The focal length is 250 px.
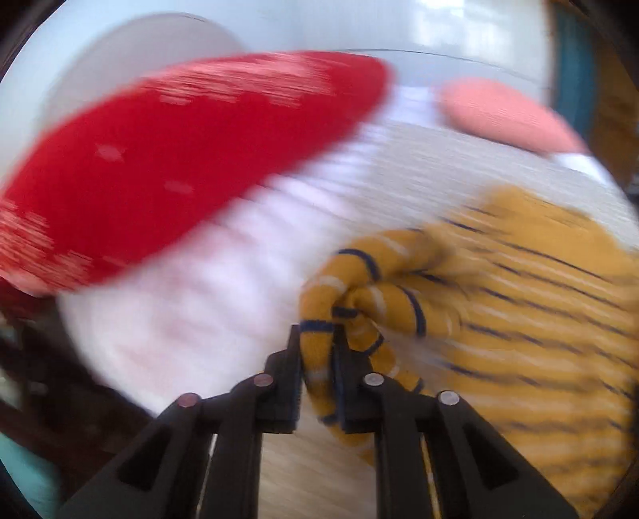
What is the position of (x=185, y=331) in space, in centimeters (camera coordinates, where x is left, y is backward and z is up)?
(13.0, -21.3, -6.5)

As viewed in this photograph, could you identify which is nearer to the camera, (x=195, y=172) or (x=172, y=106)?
(x=172, y=106)

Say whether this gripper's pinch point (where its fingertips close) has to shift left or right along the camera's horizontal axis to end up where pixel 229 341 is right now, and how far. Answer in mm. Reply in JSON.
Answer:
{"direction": "left", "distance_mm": 78}

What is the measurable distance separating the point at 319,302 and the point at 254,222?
0.772 feet

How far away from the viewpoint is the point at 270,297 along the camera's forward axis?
0.23 m

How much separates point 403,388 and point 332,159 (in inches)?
15.89

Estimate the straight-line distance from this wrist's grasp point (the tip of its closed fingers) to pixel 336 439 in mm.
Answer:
83

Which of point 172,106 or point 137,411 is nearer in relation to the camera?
point 137,411

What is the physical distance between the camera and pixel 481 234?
235 millimetres

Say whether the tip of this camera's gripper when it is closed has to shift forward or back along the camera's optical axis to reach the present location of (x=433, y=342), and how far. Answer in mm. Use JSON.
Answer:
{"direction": "forward", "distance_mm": 43}

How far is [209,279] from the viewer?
0.27 meters

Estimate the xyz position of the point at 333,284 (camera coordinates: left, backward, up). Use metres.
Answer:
(-0.008, -0.113, -0.008)

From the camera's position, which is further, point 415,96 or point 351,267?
point 415,96

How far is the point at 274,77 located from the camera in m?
0.26

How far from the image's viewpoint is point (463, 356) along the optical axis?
0.15 m

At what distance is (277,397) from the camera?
7.3cm

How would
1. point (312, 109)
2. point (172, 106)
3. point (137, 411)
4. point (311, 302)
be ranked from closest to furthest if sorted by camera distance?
1. point (311, 302)
2. point (137, 411)
3. point (172, 106)
4. point (312, 109)

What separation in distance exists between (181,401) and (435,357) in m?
0.17

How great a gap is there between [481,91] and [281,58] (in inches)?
18.02

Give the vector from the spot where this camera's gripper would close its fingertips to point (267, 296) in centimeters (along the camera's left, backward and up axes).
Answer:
(4.8, -10.6, 0.6)

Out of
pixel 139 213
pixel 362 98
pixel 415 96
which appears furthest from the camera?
pixel 415 96

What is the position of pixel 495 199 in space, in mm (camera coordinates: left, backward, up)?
(-248, -265, 92)

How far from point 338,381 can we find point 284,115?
1.044ft

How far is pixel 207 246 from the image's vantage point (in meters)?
0.31

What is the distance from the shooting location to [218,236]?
31.6cm

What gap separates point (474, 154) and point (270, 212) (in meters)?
0.40

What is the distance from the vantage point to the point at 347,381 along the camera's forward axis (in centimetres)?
8.0
